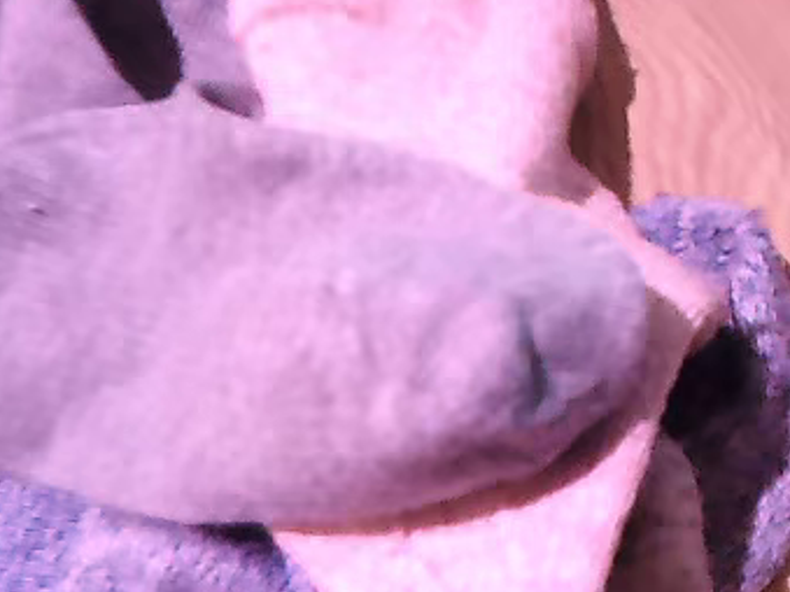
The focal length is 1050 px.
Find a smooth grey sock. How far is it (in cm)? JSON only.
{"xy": [185, 311], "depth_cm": 18.6}
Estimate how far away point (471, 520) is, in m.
0.148
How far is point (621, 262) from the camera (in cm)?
13.0
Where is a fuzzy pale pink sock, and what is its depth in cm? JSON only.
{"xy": [413, 8], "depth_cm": 21.5}
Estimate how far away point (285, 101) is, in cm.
20.3
